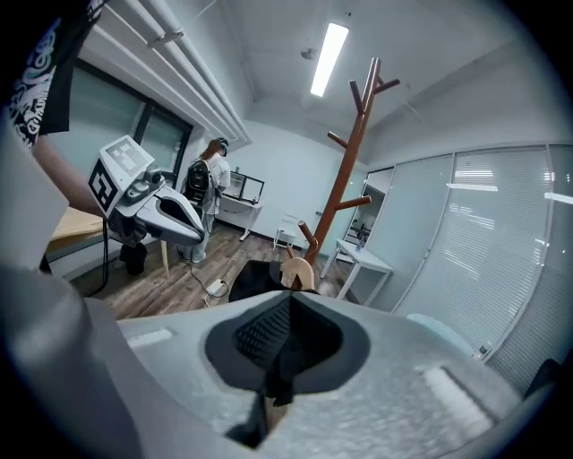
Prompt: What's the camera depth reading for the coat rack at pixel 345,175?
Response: Roughly 0.33m from the viewpoint.

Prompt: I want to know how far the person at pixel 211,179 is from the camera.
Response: 1.16m, roughly.

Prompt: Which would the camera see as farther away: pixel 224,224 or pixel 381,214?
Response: Pixel 224,224, by depth.

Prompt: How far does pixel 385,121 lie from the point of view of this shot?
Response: Roughly 2.18m from the viewpoint.

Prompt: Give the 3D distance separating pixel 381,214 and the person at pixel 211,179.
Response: 2.57m

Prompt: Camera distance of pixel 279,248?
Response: It's about 3.01m away.

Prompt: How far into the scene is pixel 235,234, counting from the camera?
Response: About 2.87m.

